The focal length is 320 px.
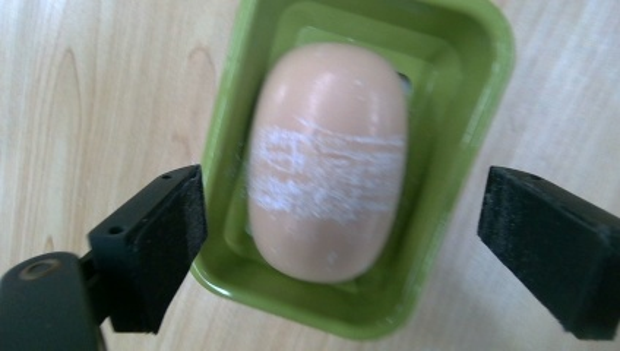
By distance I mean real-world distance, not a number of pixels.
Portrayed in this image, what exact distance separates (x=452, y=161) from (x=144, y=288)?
0.323ft

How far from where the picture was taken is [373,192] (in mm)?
108

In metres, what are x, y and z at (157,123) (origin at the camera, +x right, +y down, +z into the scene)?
(-0.073, -0.025, 0.151)

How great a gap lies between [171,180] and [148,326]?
3.4cm

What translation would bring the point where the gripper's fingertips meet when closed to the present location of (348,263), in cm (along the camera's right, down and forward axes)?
(0.4, 2.6, 0.3)

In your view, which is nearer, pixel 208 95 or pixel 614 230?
pixel 614 230

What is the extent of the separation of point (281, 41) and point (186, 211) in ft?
0.251

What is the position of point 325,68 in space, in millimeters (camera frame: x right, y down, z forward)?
(6, -36, 106)

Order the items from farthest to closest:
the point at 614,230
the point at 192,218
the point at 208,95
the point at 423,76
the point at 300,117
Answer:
the point at 208,95
the point at 423,76
the point at 300,117
the point at 192,218
the point at 614,230

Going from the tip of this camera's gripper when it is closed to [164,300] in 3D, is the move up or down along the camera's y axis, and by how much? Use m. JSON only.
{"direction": "down", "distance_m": 0.022}

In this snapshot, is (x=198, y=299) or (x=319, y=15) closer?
(x=319, y=15)

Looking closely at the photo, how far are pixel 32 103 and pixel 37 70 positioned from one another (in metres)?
0.016

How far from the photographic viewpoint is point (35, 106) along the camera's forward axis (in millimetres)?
157

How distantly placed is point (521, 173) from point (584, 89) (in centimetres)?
8.3

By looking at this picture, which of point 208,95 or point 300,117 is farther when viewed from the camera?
point 208,95

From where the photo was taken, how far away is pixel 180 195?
7.8cm

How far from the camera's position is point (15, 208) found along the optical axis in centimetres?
16.5

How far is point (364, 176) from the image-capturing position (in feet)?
0.348

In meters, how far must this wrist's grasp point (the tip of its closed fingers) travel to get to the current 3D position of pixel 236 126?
0.046

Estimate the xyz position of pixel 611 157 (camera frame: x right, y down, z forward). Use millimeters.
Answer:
(130, -8, 135)

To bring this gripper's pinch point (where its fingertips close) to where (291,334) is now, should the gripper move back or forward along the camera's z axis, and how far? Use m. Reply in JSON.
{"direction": "forward", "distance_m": 0.049}

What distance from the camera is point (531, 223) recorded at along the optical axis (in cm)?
7.6

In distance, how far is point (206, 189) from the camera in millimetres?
117

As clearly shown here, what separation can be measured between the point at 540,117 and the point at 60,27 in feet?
0.732

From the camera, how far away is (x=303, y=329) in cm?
16.0

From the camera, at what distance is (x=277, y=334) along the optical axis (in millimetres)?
162

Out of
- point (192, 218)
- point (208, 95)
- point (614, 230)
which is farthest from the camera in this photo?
point (208, 95)
